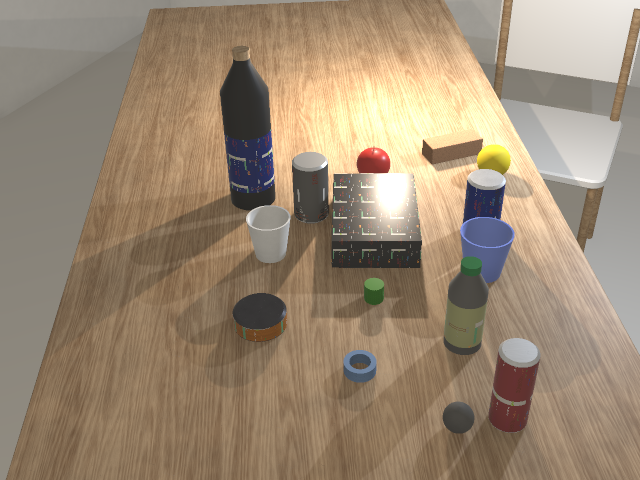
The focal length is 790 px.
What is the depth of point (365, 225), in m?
1.380
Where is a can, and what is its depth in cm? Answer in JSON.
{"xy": [513, 384], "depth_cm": 102.0}
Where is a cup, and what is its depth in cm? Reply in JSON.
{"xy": [487, 236], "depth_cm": 136.0}
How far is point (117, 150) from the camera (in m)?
1.728
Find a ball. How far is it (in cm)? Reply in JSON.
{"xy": [458, 417], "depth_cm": 105.4}
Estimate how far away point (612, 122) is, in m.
2.495
